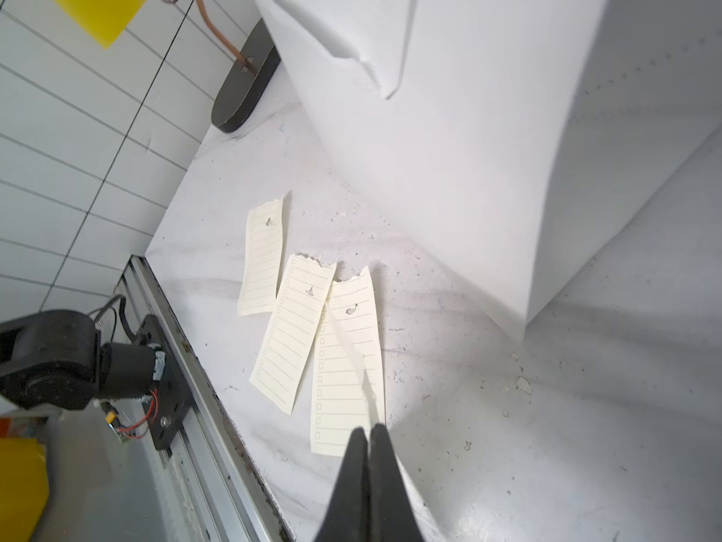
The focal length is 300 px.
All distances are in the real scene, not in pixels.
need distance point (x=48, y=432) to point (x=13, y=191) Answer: 423 mm.
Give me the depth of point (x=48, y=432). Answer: 593 mm.
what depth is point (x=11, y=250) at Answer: 494 mm.
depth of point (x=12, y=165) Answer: 463 mm.
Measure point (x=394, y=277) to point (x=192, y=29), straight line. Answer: 601 mm.
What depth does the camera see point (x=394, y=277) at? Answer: 242 mm.
